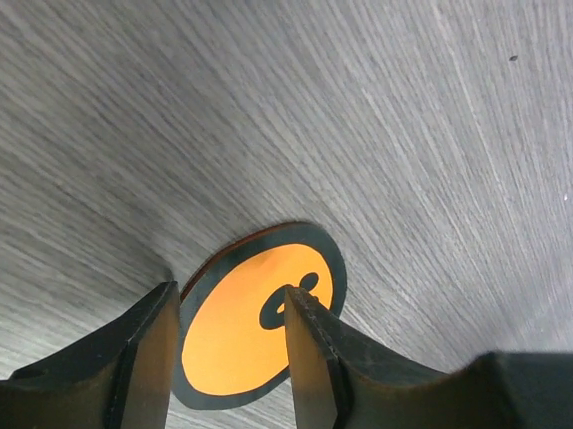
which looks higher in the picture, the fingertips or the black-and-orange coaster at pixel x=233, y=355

the fingertips

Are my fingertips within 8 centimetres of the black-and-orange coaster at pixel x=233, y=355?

yep

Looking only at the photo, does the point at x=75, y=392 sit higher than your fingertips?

nope

